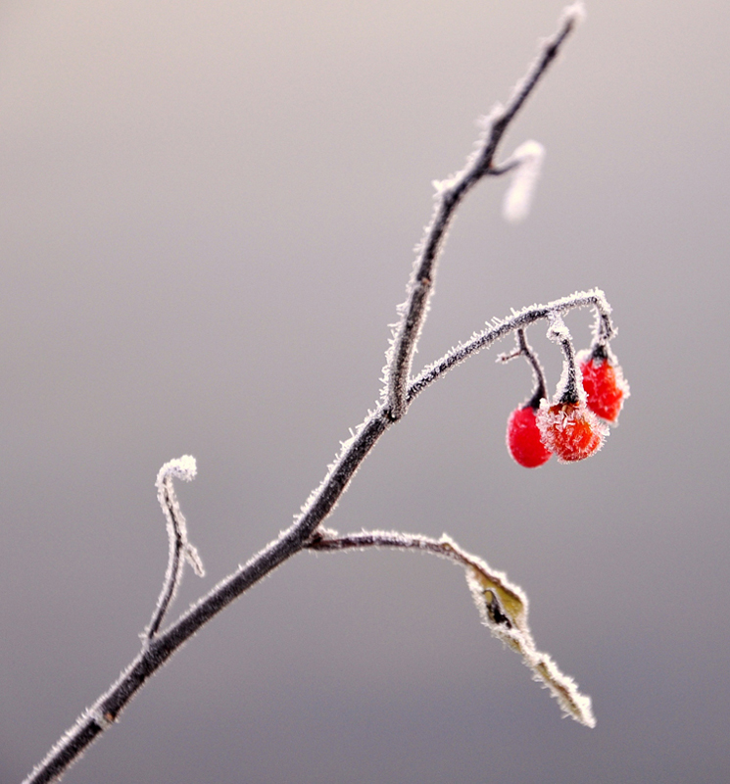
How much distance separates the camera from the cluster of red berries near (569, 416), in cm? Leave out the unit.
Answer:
15.5
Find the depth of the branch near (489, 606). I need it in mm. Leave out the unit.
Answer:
158
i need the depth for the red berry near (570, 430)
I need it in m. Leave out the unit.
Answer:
0.155
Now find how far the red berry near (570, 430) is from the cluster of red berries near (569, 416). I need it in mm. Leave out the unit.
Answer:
2
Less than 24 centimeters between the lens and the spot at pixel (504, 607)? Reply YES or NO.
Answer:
YES
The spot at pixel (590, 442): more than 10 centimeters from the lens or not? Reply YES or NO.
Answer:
YES
